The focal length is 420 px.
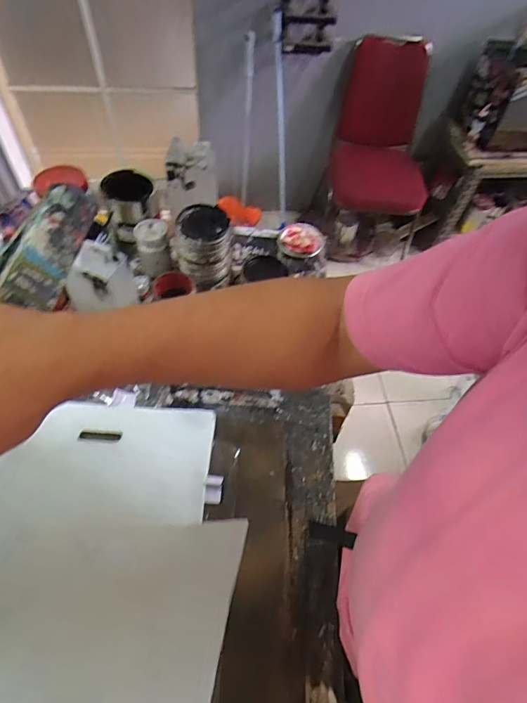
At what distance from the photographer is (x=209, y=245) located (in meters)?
0.779

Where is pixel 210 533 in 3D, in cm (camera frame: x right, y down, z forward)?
(-6.5, 22.2, 50.8)

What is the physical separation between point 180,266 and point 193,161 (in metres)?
0.204

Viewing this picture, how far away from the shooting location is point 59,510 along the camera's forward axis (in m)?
0.629

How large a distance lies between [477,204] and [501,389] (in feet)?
6.984

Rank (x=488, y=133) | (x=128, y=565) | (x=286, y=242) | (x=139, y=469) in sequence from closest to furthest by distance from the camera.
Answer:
(x=128, y=565) < (x=139, y=469) < (x=286, y=242) < (x=488, y=133)

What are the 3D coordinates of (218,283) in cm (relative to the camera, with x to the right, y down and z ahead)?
(-9.5, -14.4, 88.5)

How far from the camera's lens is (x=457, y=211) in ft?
6.813

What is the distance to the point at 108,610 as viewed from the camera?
1.643ft

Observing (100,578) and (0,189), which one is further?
(0,189)

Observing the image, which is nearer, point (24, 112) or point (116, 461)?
point (116, 461)

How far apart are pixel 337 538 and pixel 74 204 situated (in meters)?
0.496

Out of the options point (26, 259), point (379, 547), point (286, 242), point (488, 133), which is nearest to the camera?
point (26, 259)

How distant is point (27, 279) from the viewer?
29.9cm

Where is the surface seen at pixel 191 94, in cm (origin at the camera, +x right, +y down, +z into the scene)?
(-33.5, -119.5, 193.5)

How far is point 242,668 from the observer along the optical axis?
54.2 centimetres

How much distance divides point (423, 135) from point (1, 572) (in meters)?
2.595

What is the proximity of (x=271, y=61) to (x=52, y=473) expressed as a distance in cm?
180.6

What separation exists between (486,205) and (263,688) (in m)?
2.249

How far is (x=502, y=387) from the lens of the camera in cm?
26.4

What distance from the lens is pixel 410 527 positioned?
317 mm

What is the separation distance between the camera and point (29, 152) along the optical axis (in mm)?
2181
